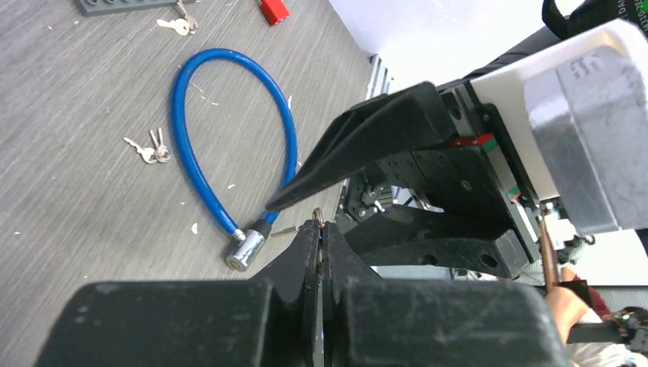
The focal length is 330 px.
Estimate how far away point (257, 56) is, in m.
0.445
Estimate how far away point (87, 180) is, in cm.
26.3
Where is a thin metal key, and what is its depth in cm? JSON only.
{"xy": [163, 156], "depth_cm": 31.3}
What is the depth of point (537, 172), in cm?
13.6
